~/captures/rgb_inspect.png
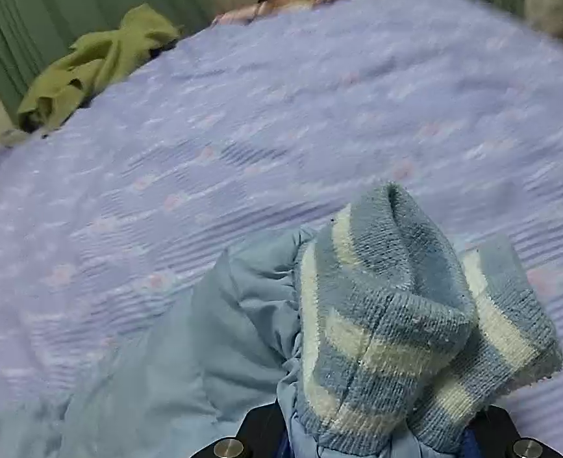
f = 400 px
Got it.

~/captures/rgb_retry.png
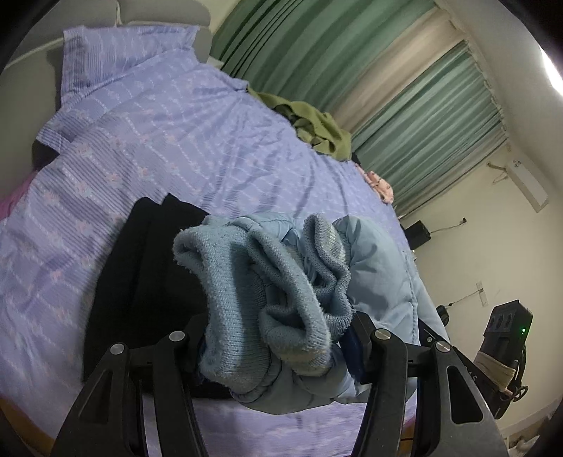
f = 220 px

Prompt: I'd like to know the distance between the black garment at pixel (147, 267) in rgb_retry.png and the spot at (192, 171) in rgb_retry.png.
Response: 0.27 meters

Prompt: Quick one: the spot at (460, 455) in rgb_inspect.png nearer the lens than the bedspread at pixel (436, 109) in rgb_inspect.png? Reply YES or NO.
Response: YES

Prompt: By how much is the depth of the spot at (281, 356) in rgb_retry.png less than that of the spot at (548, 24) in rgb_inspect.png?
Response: 1.43 meters

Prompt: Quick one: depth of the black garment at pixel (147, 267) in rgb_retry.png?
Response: 0.25 meters

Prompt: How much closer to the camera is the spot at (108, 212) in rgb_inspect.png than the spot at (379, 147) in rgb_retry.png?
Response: 1.68 meters

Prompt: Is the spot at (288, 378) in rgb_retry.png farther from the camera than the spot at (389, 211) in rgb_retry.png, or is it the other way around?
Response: The spot at (389, 211) in rgb_retry.png

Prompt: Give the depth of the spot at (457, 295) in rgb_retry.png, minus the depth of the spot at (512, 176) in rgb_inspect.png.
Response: 1.70 meters

